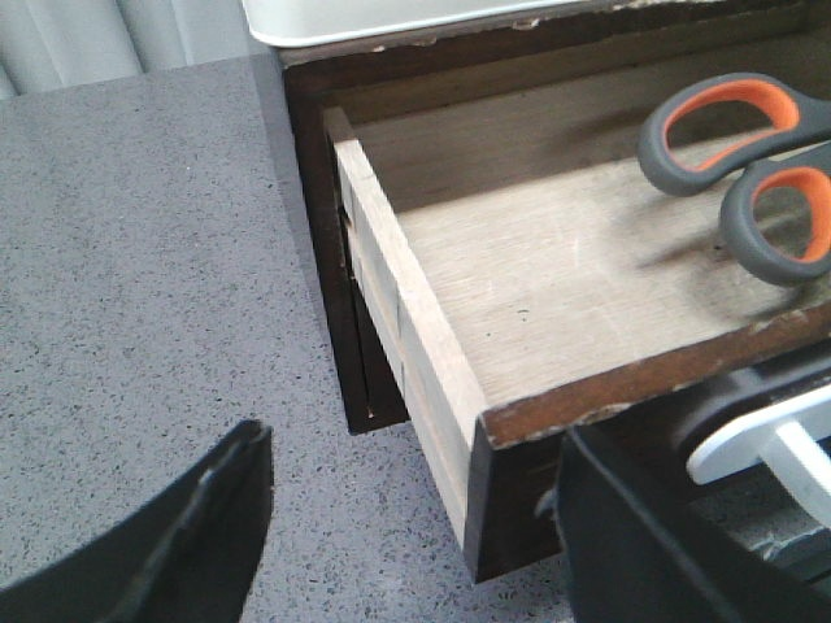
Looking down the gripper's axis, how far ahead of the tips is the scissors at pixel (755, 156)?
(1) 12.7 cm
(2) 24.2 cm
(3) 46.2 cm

(1)

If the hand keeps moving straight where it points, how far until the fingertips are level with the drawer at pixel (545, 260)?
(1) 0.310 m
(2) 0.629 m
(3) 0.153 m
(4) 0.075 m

(3)

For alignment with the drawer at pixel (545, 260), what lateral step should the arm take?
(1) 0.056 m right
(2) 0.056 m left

(1)

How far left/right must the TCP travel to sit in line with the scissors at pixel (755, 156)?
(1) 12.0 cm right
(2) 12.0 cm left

(1)

